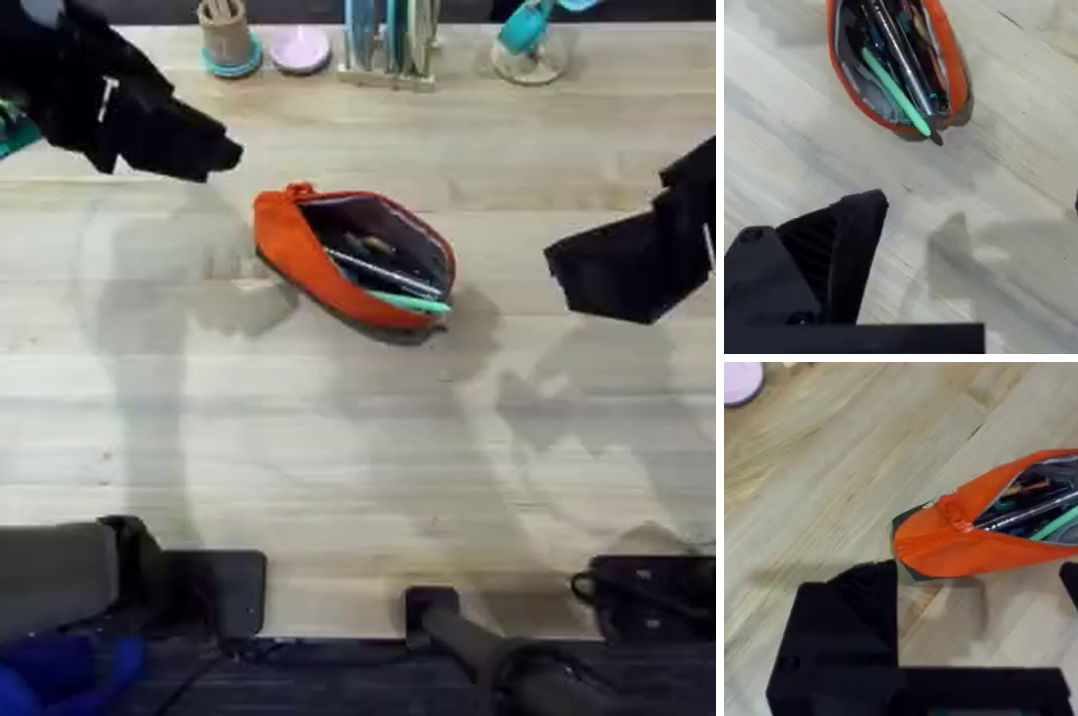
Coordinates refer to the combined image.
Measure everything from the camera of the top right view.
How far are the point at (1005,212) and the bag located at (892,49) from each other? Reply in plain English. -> Straight-line distance, the point at (1005,212) to the bag located at (892,49): 19.6 cm.
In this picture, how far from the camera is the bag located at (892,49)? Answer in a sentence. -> From where the picture was taken, the bag located at (892,49) is about 40.6 cm away.
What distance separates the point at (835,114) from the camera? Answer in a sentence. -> From the look of it, the point at (835,114) is 46.4 cm from the camera.
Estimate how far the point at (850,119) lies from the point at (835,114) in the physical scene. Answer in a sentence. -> In the real scene, the point at (835,114) and the point at (850,119) are separated by 1.7 cm, point to point.
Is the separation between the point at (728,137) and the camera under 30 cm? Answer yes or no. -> no
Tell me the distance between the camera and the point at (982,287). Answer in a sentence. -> Measured from the camera, the point at (982,287) is 42.1 cm away.
